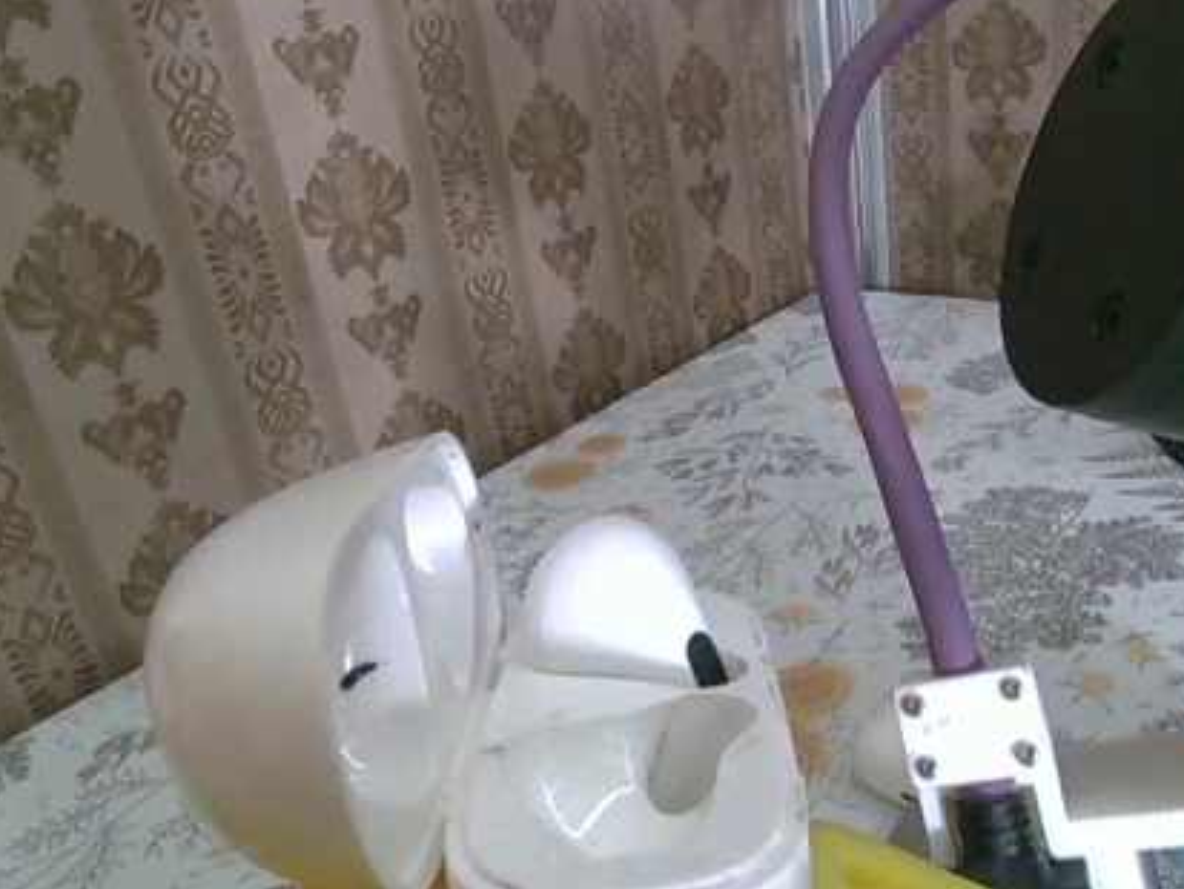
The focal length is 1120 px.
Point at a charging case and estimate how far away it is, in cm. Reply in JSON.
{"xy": [609, 815], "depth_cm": 6.2}
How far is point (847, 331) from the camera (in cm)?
17.8
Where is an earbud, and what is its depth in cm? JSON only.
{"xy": [609, 606], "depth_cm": 7.9}
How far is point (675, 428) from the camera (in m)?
0.652
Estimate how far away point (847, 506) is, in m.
0.535
